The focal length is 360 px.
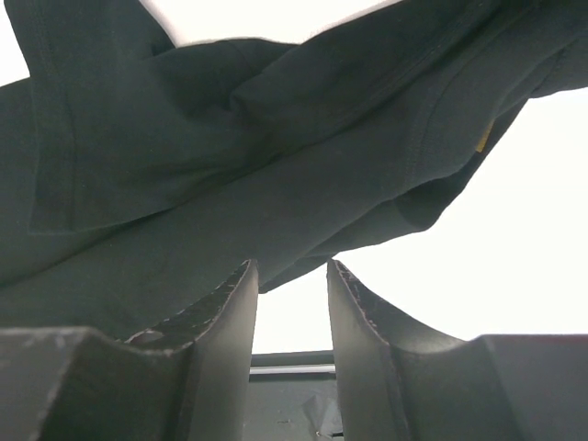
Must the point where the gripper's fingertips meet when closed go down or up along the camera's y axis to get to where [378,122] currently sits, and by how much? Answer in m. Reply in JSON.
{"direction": "up", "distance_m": 0.072}

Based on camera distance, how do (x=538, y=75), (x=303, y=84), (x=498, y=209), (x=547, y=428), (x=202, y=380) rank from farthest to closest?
(x=498, y=209) → (x=303, y=84) → (x=538, y=75) → (x=202, y=380) → (x=547, y=428)

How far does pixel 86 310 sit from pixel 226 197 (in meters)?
0.170

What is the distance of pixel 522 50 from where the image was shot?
0.152 m

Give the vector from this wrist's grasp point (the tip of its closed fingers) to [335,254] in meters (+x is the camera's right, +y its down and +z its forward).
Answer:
(0.033, 0.005, 0.127)

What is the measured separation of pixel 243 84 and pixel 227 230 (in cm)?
9.1

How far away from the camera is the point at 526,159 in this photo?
23.6cm

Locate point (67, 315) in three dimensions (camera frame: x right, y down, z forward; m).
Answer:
(-0.197, 0.078, 0.307)

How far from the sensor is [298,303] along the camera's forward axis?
0.319m

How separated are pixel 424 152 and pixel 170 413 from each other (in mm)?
159

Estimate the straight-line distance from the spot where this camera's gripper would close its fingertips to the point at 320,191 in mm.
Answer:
72

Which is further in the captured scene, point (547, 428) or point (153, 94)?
point (153, 94)

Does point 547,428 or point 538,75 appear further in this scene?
point 538,75

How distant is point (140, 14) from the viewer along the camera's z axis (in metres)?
0.207

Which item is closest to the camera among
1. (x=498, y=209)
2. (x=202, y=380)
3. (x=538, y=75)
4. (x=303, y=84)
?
(x=202, y=380)

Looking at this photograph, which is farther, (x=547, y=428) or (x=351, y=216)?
(x=351, y=216)

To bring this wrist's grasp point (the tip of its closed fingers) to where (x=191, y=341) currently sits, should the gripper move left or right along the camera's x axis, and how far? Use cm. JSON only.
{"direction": "left", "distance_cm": 1.8}

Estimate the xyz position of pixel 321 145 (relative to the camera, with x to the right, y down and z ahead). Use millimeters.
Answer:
(15, -47, 210)

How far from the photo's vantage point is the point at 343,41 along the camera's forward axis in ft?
0.606

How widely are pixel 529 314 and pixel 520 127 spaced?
159 mm

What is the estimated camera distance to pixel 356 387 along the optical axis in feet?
0.282

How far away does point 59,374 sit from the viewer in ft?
0.104

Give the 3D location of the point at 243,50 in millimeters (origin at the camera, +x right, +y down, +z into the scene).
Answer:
(-31, -107, 218)

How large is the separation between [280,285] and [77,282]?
168 millimetres

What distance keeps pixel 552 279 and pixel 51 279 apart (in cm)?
40.8

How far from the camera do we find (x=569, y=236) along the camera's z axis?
0.843 feet

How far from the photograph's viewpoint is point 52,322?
0.314m
